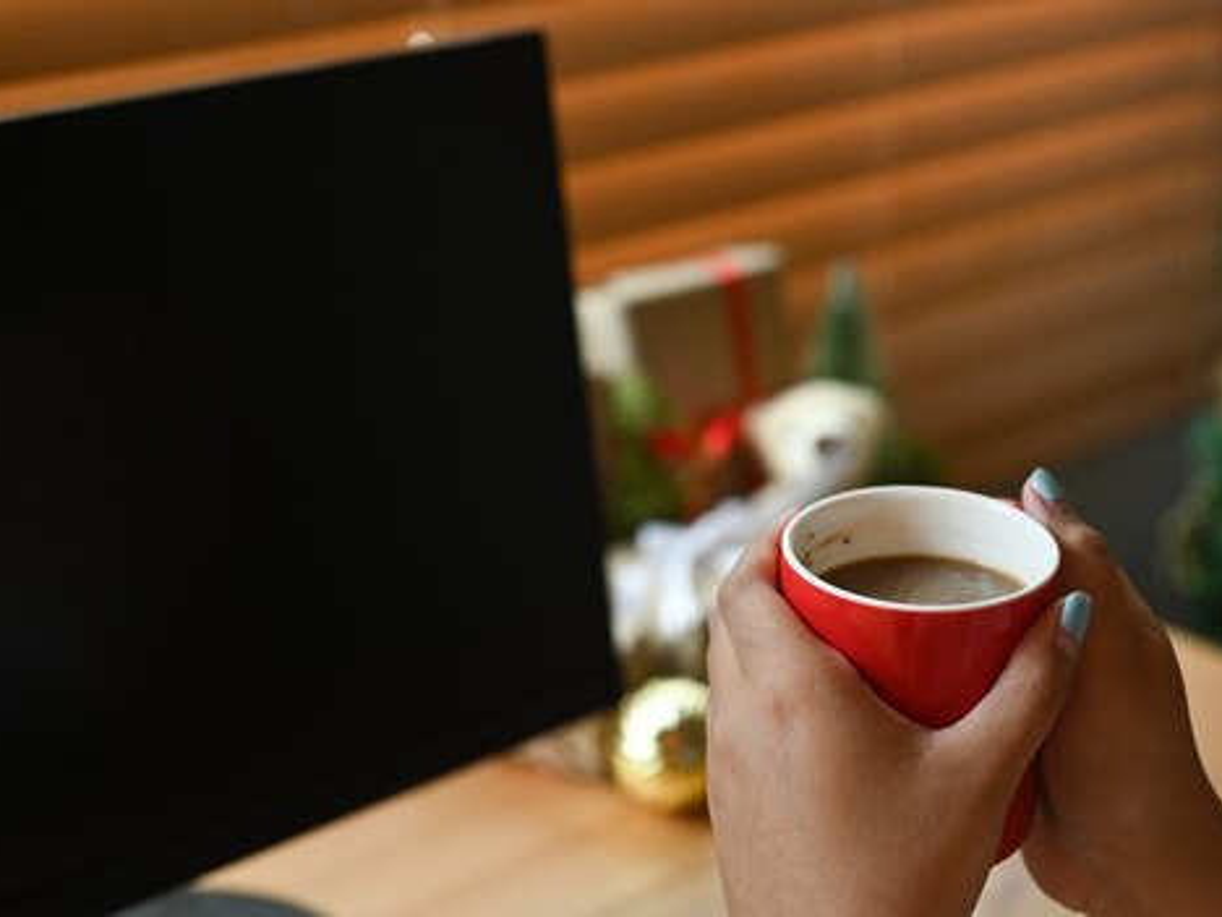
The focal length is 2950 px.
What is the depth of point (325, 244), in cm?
103.8
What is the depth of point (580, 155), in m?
1.51
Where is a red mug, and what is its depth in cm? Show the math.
Location: (923, 633)
Endpoints: (842, 492), (1035, 790)
Apparent span = sqrt((1035 - 842)^2 + (790 - 492)^2) = 355 px
True span ≈ 11.1 cm
Depth = focal length * true span / apparent span = 2950 * 11.1 / 355 = 92.2 cm
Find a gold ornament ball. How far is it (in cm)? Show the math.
Location: (661, 743)
Endpoints: (659, 808), (667, 677)
Apparent span = sqrt((667 - 659)^2 + (808 - 677)^2) = 131 px
True span ≈ 5.4 cm
Depth = focal length * true span / apparent span = 2950 * 5.4 / 131 = 121.6 cm
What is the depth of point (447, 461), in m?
1.08
